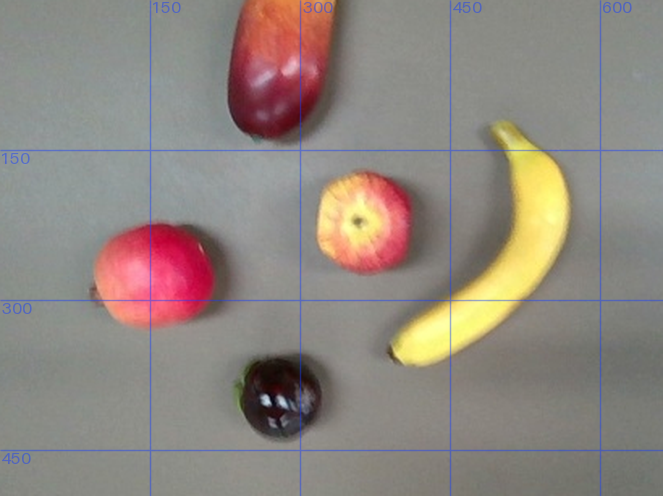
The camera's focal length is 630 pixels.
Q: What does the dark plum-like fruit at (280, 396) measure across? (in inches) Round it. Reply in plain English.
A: Edge to edge, the dark plum-like fruit at (280, 396) spans 2 in.
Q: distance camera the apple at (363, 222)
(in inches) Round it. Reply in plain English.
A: The range from the camera to the apple at (363, 222) is 16 in.
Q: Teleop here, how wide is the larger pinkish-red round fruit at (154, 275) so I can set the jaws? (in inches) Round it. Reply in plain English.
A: Edge to edge, the larger pinkish-red round fruit at (154, 275) spans 3 in.
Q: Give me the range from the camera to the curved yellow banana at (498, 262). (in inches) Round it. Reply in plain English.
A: From where the picture was taken, the curved yellow banana at (498, 262) is about 18 in away.
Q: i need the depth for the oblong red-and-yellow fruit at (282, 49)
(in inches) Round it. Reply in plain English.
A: The distance between the lens and the oblong red-and-yellow fruit at (282, 49) is 16 in.
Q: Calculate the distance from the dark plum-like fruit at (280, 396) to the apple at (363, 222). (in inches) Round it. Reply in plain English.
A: Going straight from the dark plum-like fruit at (280, 396) to the apple at (363, 222) covers 5 in.
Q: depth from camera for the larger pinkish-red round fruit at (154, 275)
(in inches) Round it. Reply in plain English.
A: The distance between the camera and the larger pinkish-red round fruit at (154, 275) comes out to 17 in.
